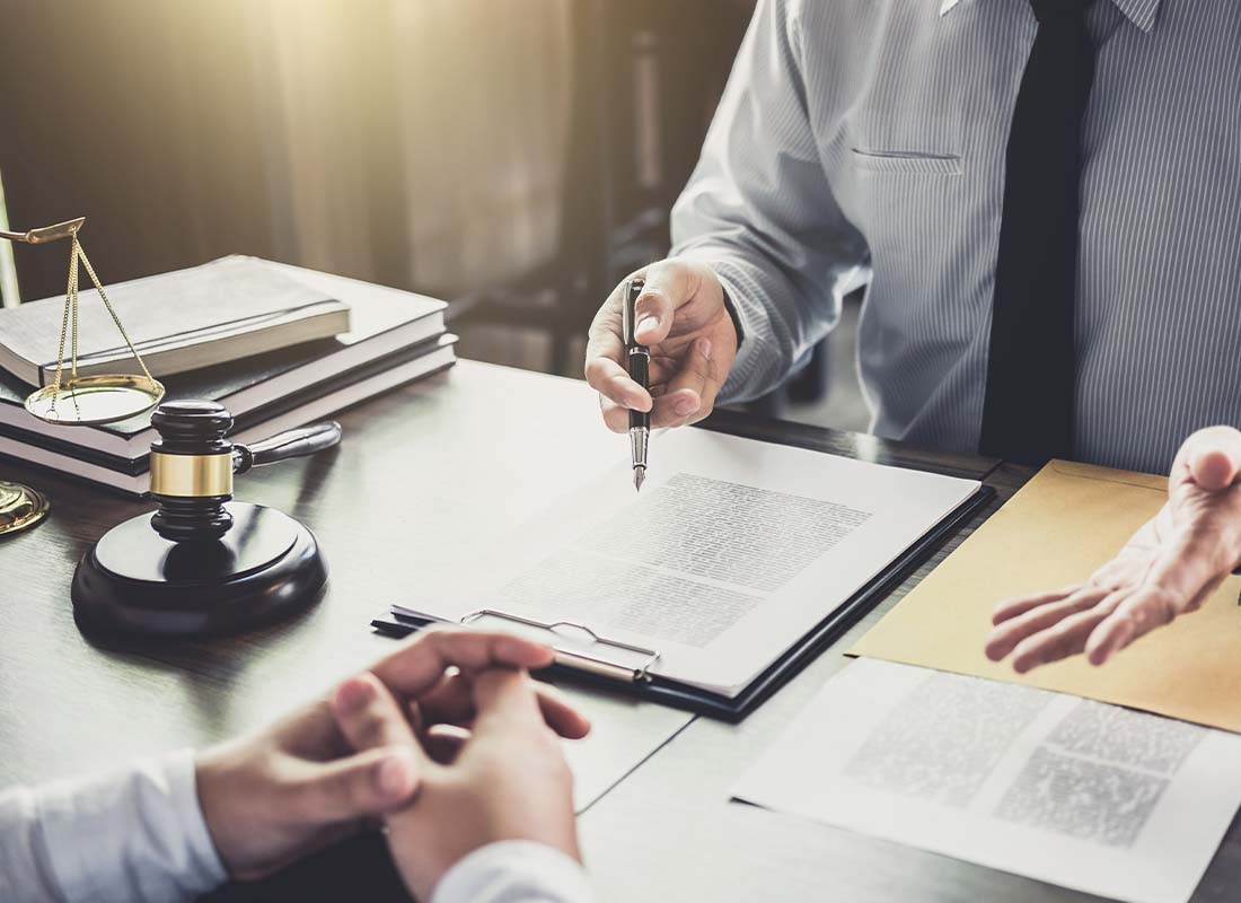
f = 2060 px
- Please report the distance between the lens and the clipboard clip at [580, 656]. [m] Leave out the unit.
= 1.154
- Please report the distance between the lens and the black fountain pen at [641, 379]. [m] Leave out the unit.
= 1.386
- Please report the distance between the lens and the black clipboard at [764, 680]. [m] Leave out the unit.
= 1.133
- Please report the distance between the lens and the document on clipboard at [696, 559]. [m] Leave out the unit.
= 1.261
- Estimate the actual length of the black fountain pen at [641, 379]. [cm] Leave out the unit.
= 13.9
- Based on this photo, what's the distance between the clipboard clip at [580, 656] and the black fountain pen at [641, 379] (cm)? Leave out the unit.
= 28.6
